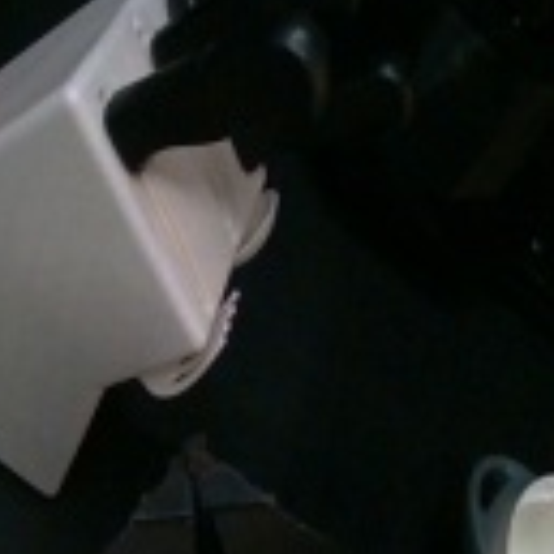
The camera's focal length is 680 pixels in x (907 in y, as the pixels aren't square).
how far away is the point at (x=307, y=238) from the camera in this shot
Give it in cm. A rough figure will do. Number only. 39
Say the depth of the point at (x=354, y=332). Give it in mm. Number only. 377
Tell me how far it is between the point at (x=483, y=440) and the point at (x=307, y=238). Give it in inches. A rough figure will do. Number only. 5
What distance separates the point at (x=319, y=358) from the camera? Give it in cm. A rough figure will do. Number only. 35
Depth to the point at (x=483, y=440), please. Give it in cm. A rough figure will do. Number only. 39
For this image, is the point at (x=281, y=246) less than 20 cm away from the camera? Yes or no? No
